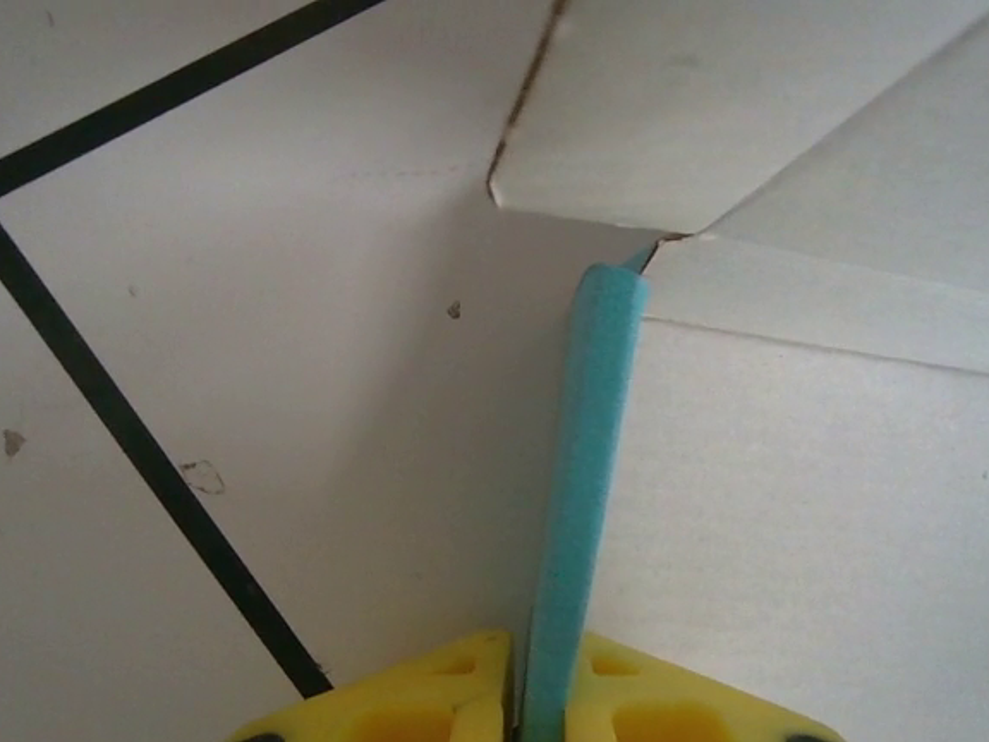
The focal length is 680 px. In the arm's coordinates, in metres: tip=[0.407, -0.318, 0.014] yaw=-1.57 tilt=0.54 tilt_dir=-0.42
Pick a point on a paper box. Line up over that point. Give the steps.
Paper box: pixel (833, 498)
Spot straight below the gripper: (530, 663)
Error right in the image ≈ 0.051 m
Error up in the image ≈ 0.021 m
Image right, in the arm's axes = (cos(yaw), sin(yaw)) = (cos(-1.57), sin(-1.57)) = (0.001, -1.000)
Image up, in the arm's axes = (-sin(yaw), cos(yaw)) = (1.000, 0.001)
Move = error right * image right + error up * image up = 0.051 * (0.001, -1.000) + 0.021 * (1.000, 0.001) = (0.021, -0.051) m
Target = tip + move = (0.407, -0.318) + (0.021, -0.051) = (0.428, -0.369) m
Length of the move = sqrt(0.021^2 + (-0.051)^2) = 0.055 m
Lined up before the move (within 0.02 m)? 0.055 >= 0.02, so no
